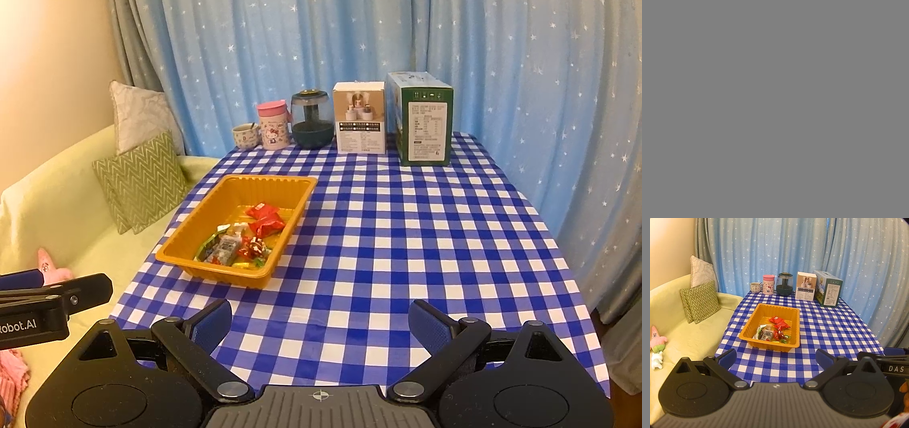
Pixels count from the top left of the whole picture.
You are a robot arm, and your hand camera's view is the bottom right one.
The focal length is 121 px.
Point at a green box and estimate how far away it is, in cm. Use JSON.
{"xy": [828, 289], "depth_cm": 71.8}
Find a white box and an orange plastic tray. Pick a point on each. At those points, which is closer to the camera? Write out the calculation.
White box: pixel (805, 286), depth ≈ 80.7 cm
Orange plastic tray: pixel (753, 321), depth ≈ 53.2 cm
Compare the depths: 53.2 < 80.7
Closer: orange plastic tray
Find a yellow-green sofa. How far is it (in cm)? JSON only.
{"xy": [682, 331], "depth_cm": 94.5}
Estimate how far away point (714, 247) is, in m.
1.124
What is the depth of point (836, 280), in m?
0.680
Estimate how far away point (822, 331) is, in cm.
57.1
